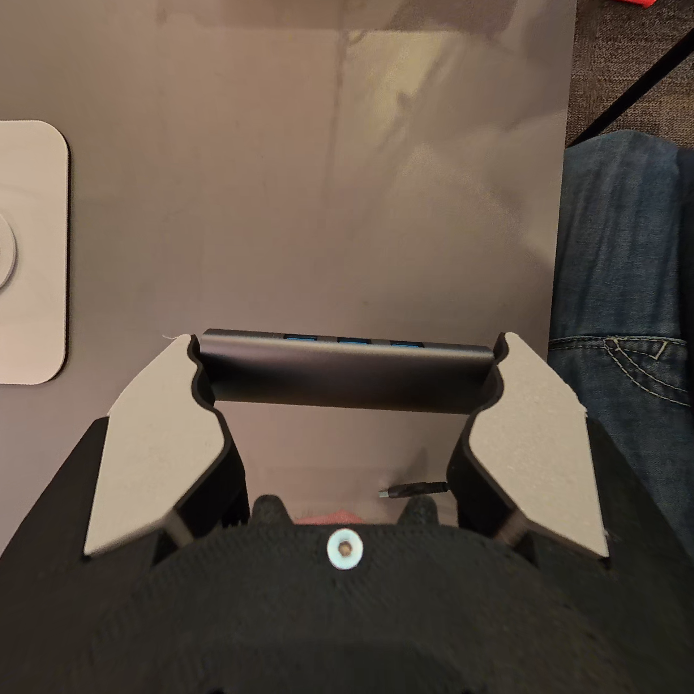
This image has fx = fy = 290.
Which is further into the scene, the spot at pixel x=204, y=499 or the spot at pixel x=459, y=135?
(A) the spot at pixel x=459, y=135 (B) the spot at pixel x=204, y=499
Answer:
A
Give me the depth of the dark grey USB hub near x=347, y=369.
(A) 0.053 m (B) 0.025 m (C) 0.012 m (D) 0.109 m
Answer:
D
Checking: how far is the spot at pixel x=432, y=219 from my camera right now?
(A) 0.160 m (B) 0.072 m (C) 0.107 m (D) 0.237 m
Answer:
D
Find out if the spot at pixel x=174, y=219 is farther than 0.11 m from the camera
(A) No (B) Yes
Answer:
B
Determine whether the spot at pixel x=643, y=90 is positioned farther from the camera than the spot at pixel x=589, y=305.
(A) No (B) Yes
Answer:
B
